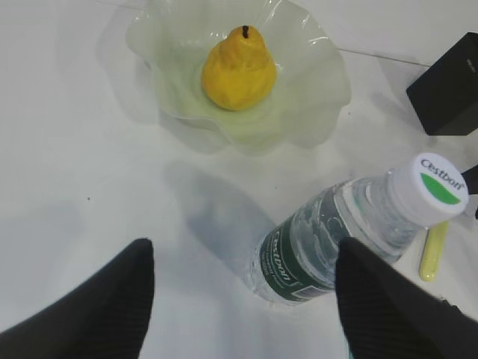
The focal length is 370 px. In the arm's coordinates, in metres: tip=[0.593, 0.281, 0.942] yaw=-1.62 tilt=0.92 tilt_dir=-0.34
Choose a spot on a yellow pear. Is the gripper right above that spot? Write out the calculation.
Yellow pear: at (240, 72)
Where the gripper would land: (154, 322)
Offset right in the picture ≈ 0.042 m
Offset up in the picture ≈ 0.204 m
Picture right, in the arm's axes = (cos(yaw), sin(yaw)) = (cos(-1.62), sin(-1.62)) = (-0.049, -0.999)
Picture up, in the arm's axes = (-sin(yaw), cos(yaw)) = (0.999, -0.049)
Move = offset right × picture right + offset up × picture up = 0.042 × (-0.049, -0.999) + 0.204 × (0.999, -0.049) = (0.202, -0.052) m
Target = tip + move = (0.593, 0.281) + (0.202, -0.052) = (0.795, 0.229) m
Length of the move = √(0.202² + (-0.052)²) = 0.209 m
Lined up (within 0.02 m)? 0.209 ≥ 0.02, so no
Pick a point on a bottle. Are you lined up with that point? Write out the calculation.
Bottle: at (382, 211)
Where the gripper would land: (154, 322)
Offset right in the picture ≈ 0.083 m
Offset up in the picture ≈ 0.040 m
Picture right, in the arm's axes = (cos(yaw), sin(yaw)) = (cos(-1.62), sin(-1.62)) = (-0.049, -0.999)
Picture up, in the arm's axes = (-sin(yaw), cos(yaw)) = (0.999, -0.049)
Move = offset right × picture right + offset up × picture up = 0.083 × (-0.049, -0.999) + 0.040 × (0.999, -0.049) = (0.036, -0.085) m
Target = tip + move = (0.593, 0.281) + (0.036, -0.085) = (0.629, 0.196) m
Length of the move = √(0.036² + (-0.085)²) = 0.092 m
Lined up (within 0.02 m)? 0.092 ≥ 0.02, so no
